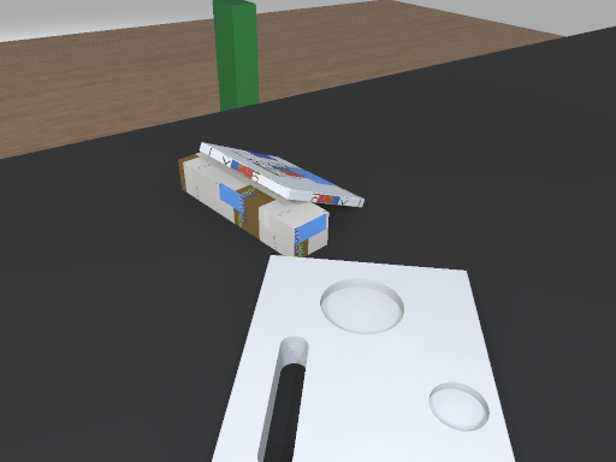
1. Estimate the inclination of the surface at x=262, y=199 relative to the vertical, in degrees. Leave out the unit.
90
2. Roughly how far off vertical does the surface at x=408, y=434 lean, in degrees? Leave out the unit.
90
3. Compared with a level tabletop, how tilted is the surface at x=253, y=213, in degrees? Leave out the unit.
89
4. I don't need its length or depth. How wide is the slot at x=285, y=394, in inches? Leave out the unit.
0.5
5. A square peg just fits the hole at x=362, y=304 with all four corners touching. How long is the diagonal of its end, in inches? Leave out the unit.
1.7
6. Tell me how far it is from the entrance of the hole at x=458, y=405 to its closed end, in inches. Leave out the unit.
0.2
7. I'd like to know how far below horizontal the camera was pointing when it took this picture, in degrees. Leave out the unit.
33
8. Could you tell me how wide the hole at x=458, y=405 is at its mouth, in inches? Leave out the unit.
1.0
